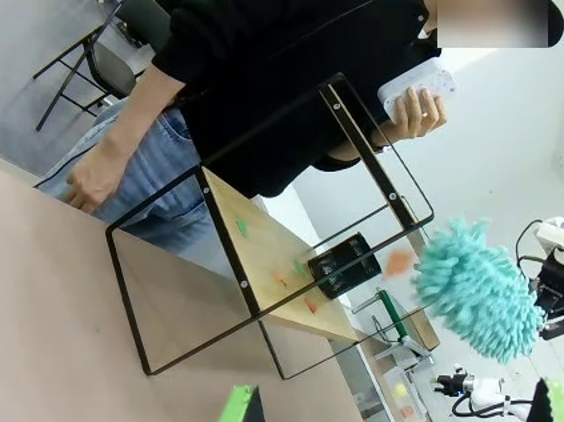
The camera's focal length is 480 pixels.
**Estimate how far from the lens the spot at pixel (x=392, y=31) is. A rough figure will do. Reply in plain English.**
The picture puts the spot at pixel (x=392, y=31) at a depth of 75cm.

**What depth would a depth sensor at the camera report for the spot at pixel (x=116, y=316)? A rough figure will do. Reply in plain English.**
The distance between the lens and the spot at pixel (x=116, y=316) is 69cm.

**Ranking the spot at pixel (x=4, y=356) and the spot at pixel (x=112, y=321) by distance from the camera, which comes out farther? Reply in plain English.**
Of the two, the spot at pixel (x=4, y=356) and the spot at pixel (x=112, y=321), the farther is the spot at pixel (x=112, y=321).

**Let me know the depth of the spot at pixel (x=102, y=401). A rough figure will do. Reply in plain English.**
In this image, the depth of the spot at pixel (x=102, y=401) is roughly 53cm.

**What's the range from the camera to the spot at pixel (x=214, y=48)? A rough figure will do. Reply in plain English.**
The depth at the spot at pixel (x=214, y=48) is 71cm.

